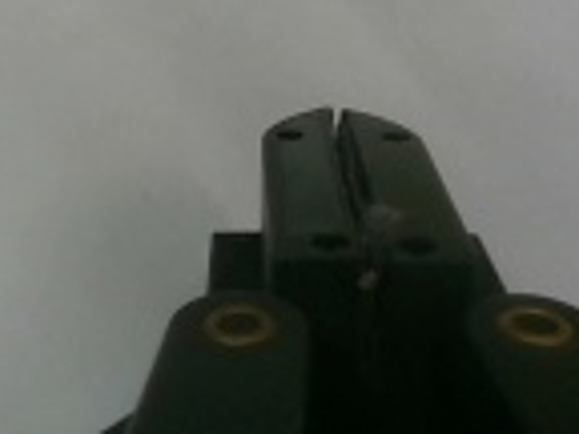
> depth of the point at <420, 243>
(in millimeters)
Approximately 81 mm.
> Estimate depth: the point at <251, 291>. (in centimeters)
7.7 cm or so.
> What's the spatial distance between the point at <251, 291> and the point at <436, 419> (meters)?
Roughly 0.020 m in a straight line.
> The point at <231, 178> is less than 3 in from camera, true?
No
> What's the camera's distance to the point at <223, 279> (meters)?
Looks like 0.087 m.
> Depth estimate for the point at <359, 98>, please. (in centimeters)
I'd estimate 13.6 cm.
